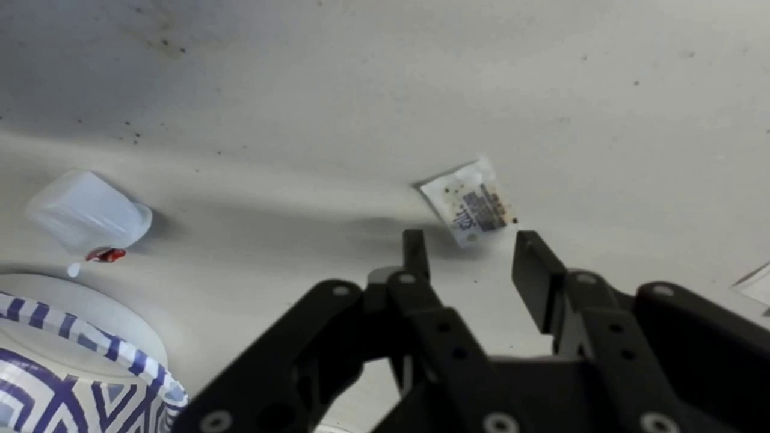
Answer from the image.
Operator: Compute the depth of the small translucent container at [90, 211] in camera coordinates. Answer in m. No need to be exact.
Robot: 0.17 m, roughly.
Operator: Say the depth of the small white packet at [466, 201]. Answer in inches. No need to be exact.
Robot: Somewhere near 7 in.
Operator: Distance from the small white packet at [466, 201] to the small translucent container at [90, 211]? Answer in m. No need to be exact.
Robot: It's about 0.14 m.
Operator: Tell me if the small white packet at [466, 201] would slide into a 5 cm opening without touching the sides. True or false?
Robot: true
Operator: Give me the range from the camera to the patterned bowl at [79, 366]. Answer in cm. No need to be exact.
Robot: I'd say 28 cm.
